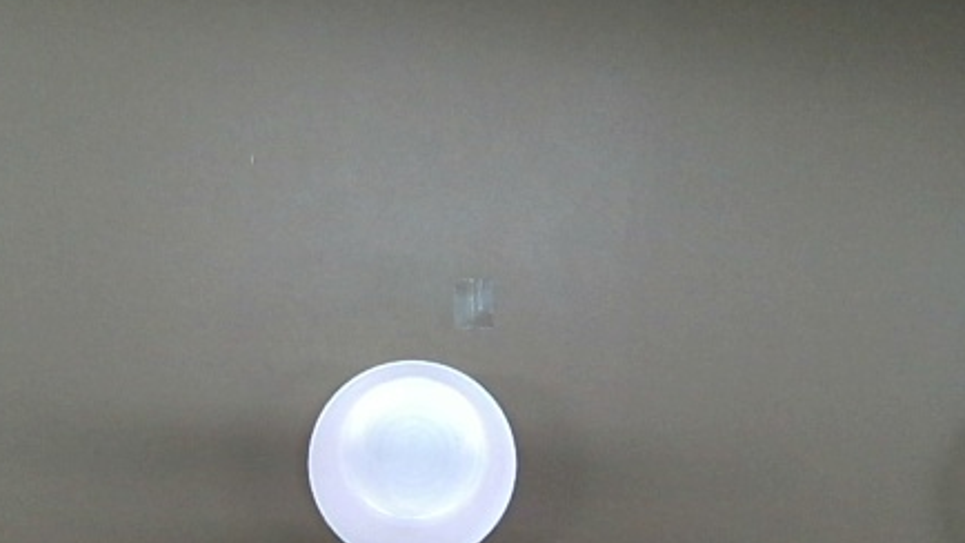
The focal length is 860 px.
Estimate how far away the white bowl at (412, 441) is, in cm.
51.0
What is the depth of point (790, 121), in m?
0.517
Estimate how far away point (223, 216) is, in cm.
52.7
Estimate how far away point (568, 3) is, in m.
0.513
